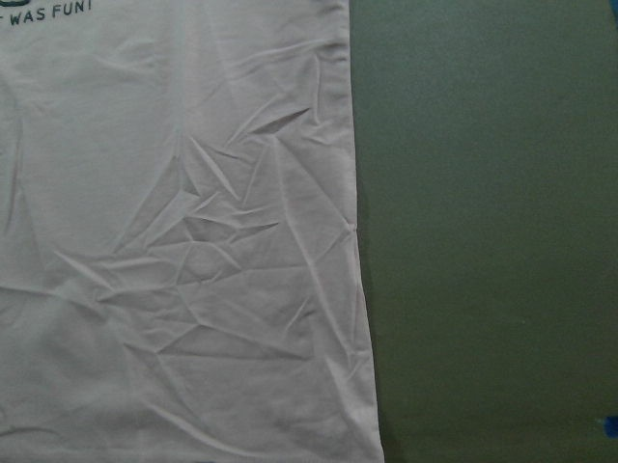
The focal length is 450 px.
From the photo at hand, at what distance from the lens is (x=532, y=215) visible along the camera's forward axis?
0.798ft

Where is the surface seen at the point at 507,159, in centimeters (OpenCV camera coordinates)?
(11.1, -4.0, 25.1)

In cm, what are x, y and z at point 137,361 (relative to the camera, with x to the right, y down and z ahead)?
(-10.4, 7.9, 26.9)

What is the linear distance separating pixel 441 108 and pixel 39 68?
0.280 m

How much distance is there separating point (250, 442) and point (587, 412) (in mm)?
177

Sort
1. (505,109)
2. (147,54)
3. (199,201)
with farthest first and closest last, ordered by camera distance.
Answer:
1. (147,54)
2. (199,201)
3. (505,109)

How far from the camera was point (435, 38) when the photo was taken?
0.270 metres

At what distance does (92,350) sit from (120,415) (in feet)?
0.141

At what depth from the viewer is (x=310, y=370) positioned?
24.9 centimetres

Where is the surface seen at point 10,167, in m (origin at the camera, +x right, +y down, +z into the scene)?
(-0.209, -0.044, 0.309)

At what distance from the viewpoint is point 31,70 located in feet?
1.045

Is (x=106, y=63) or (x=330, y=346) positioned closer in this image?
(x=330, y=346)

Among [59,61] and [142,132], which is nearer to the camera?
[142,132]

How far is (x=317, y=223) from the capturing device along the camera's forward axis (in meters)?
0.263

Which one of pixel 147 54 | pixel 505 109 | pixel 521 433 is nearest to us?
pixel 521 433

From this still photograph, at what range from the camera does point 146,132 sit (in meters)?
0.293

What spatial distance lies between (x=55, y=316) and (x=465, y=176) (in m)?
0.266

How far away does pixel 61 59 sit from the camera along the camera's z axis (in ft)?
1.032

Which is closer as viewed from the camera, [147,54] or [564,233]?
[564,233]

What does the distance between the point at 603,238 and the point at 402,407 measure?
0.139m

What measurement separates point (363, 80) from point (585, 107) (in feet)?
0.412

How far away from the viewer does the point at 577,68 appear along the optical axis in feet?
0.826

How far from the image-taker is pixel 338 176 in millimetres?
265
